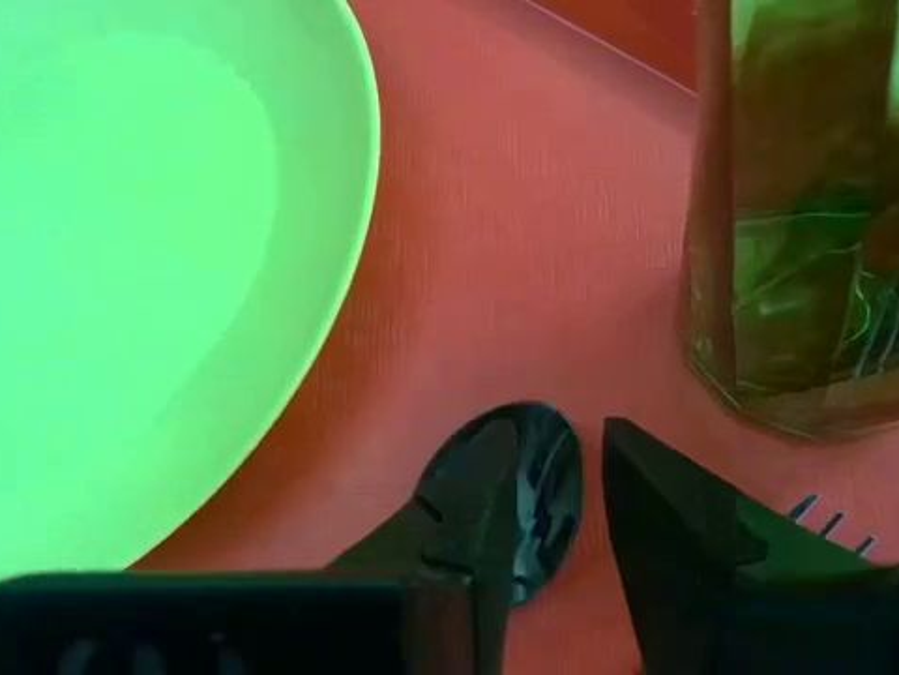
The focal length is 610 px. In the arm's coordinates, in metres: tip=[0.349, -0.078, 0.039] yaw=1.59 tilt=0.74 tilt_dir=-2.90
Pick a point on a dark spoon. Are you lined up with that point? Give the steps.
Dark spoon: pixel (534, 477)
Spot straight below the gripper: (583, 471)
Error right in the image ≈ -0.010 m
Error up in the image ≈ -0.002 m
Image right, in the arm's axes = (cos(yaw), sin(yaw)) = (cos(1.59), sin(1.59)) = (-0.019, 1.000)
Image up, in the arm's axes = (-sin(yaw), cos(yaw)) = (-1.000, -0.019)
Move = error right × image right + error up × image up = -0.010 × (-0.019, 1.000) + (-0.002) × (-1.000, -0.019) = (0.002, -0.010) m
Goal = tip + move = (0.349, -0.078) + (0.002, -0.010) = (0.351, -0.088) m
Distance to move = √(0.002² + (-0.010)²) = 0.010 m
Lined up (within 0.02 m)? 0.010 < 0.02, so yes
